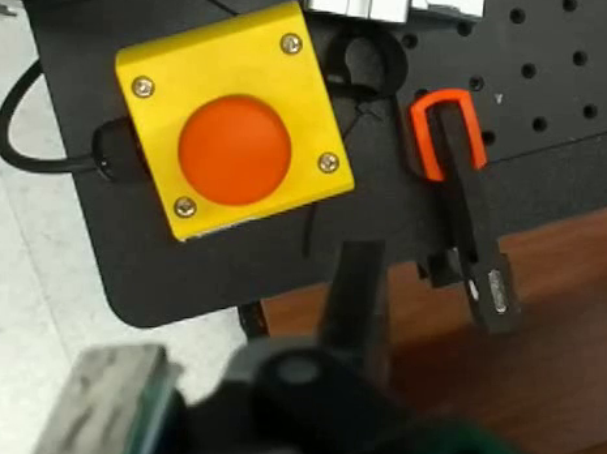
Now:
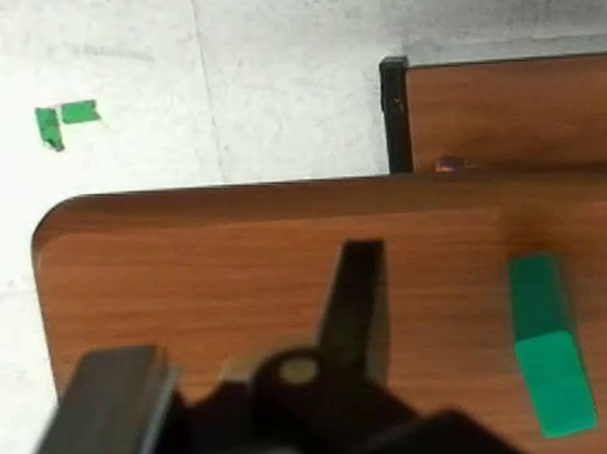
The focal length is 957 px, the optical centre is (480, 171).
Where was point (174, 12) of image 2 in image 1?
[18, 282]
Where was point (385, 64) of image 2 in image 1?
hidden
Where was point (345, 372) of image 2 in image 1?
on the gripper
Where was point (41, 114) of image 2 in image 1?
out of view
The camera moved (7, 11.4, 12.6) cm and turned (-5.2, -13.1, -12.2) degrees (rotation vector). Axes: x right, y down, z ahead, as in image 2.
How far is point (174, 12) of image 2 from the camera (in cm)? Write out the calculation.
Match in image 1: (18, 282)
Lens distortion: small
Corrected for the turn = (18, 282) rotated by (5.2, 13.1, 12.2) degrees = (261, 120)
Parallax in y = 120 - 12 = 108 px
Pixels from centre = 120 - 171 = -51 px
Depth = (focal length * move down - pixels from centre * move ahead) / parallax = (957 * 11.4 - (-51) * 12.6) / 108 = (10909.8 - (-642.6)) / 108 = 11552.4 / 108 = 107.0 cm
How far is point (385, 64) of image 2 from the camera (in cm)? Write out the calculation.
Match in image 1: hidden, so can't triangulate
Depth ≈ 102.7 cm
